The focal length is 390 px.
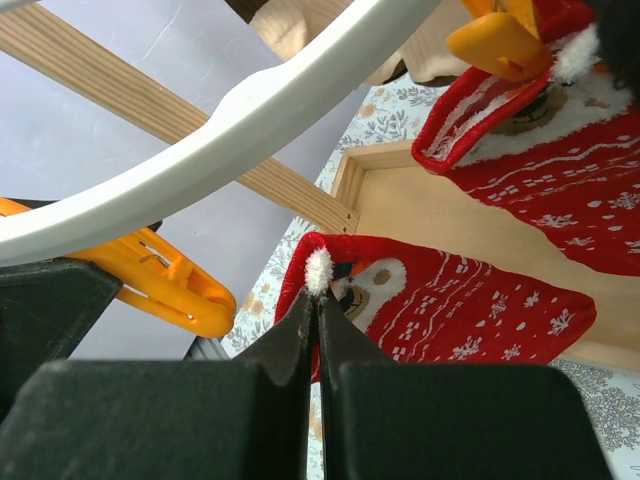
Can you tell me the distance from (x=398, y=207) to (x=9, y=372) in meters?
0.50

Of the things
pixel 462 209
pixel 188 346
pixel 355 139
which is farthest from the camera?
pixel 188 346

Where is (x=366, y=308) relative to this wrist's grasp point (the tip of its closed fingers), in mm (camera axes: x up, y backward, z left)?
(-9, -21, -21)

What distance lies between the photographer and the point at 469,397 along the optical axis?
32 mm

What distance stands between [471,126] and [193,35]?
568 millimetres

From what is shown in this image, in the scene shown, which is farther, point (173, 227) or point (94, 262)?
point (173, 227)

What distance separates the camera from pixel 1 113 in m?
0.49

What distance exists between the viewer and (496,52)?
98mm

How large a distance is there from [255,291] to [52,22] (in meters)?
0.50

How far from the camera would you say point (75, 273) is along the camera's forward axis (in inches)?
4.14

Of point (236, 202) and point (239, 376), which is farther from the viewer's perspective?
point (236, 202)

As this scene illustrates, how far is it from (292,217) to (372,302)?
0.62m

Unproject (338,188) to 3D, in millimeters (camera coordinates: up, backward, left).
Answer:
(85, -599, -28)

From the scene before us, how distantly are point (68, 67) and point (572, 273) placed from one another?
502 millimetres

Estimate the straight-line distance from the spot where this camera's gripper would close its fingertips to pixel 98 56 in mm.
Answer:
336

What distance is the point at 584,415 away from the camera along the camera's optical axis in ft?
0.10

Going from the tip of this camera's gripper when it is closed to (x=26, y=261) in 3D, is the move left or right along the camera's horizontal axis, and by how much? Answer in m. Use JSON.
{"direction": "left", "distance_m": 0.069}

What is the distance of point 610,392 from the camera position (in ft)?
1.11

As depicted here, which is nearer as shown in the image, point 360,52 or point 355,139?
point 360,52

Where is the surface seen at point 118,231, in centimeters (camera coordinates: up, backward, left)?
(0.3, -8.4, 4.4)

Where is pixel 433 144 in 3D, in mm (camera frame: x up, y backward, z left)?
(33, -131, -38)

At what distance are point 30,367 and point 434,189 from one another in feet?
1.62

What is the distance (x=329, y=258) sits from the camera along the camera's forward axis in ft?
0.44

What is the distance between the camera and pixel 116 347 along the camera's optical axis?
0.70 m

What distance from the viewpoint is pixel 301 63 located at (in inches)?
2.63

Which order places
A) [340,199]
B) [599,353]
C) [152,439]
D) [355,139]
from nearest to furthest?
[152,439]
[599,353]
[340,199]
[355,139]

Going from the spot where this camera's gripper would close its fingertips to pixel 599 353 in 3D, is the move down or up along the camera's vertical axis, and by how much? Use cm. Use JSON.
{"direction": "down", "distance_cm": 6.9}
